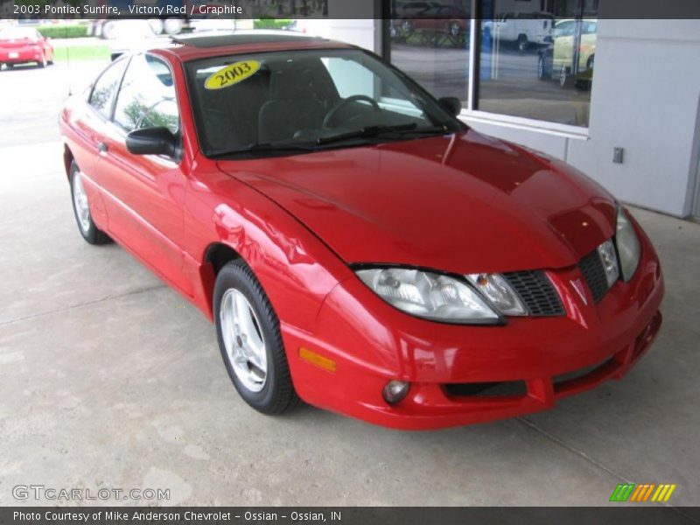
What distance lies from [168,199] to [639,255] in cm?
215

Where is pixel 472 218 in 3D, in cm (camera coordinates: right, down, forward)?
(47, -17, 277)

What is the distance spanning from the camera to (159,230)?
3.69m

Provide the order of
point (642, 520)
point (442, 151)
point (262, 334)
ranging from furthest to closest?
1. point (442, 151)
2. point (262, 334)
3. point (642, 520)

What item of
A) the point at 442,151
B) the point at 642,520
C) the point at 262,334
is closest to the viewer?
the point at 642,520

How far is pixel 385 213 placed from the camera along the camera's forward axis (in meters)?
2.78

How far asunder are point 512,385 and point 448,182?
3.09ft

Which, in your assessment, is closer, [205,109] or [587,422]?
[587,422]

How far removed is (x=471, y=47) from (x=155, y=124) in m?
4.49

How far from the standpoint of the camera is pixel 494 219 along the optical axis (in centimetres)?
278

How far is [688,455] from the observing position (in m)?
2.71

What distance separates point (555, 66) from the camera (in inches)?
266

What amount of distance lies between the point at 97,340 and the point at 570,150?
4.14 metres

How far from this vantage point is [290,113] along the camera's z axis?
3.59 m

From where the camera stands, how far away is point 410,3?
26.7 feet

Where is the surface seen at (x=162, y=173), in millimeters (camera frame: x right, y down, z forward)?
(-921, -436, 3557)

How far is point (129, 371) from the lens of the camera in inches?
141

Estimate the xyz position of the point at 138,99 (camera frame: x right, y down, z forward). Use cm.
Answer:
(-120, -93, 412)

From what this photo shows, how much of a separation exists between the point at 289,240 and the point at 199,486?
3.19 feet

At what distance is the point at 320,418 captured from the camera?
3080 mm

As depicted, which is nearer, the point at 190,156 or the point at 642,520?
the point at 642,520

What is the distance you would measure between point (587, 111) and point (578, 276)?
13.4 feet

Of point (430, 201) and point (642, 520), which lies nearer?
point (642, 520)
